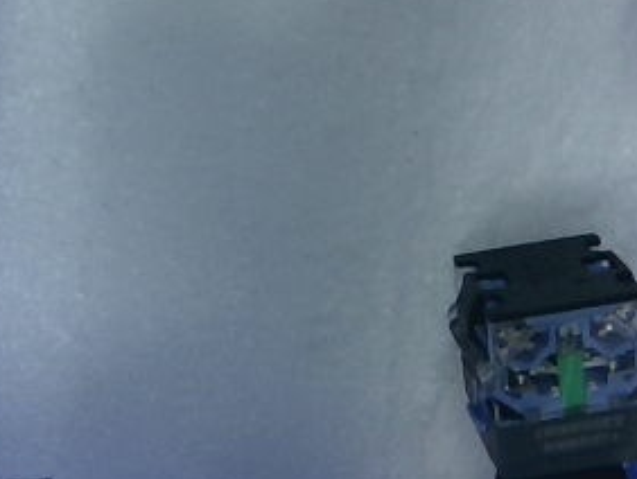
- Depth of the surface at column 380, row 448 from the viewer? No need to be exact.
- 25 cm.
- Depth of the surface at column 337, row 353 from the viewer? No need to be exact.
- 25 cm.
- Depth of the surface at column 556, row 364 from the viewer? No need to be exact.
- 23 cm.
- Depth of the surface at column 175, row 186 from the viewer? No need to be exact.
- 23 cm.
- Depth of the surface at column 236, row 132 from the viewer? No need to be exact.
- 23 cm.
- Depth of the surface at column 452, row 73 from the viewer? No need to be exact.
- 22 cm.
